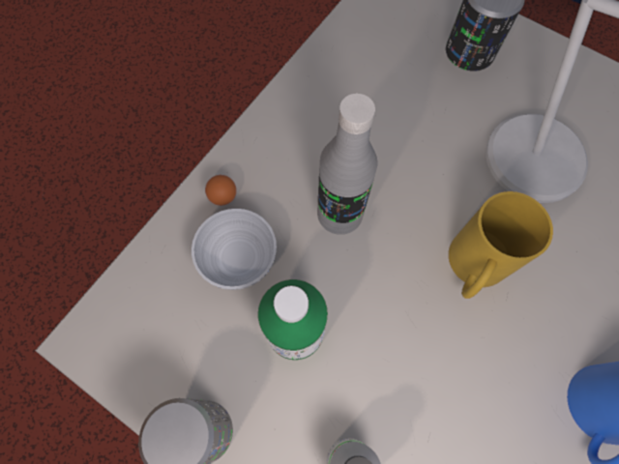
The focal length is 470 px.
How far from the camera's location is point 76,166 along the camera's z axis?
1630 millimetres

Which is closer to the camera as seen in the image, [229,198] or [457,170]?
[229,198]

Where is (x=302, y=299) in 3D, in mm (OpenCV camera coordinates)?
(-6, 59, 419)

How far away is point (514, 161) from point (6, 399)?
1.48m

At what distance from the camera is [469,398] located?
1.773ft

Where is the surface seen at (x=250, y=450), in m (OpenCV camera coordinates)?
(-0.064, 0.241, 0.521)

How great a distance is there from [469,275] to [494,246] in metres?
0.07

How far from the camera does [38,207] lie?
157.7cm

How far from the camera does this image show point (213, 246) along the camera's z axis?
0.59 metres

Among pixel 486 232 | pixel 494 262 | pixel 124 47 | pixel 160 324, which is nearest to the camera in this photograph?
pixel 494 262

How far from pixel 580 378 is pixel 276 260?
14.71 inches

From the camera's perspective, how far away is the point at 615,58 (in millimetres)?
1800

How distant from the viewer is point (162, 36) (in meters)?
1.83

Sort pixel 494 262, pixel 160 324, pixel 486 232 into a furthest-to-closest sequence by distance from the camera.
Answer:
pixel 486 232 → pixel 160 324 → pixel 494 262

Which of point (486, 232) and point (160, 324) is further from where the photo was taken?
point (486, 232)

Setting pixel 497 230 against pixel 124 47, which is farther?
pixel 124 47

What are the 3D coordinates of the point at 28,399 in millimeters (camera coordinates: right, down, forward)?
(-810, 484, 1366)

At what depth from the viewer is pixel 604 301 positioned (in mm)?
580

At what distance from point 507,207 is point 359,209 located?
0.17m

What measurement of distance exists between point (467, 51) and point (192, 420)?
1.914ft

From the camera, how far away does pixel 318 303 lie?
0.46m

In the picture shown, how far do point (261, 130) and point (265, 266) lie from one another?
0.665ft

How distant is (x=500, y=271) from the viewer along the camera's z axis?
20.38 inches
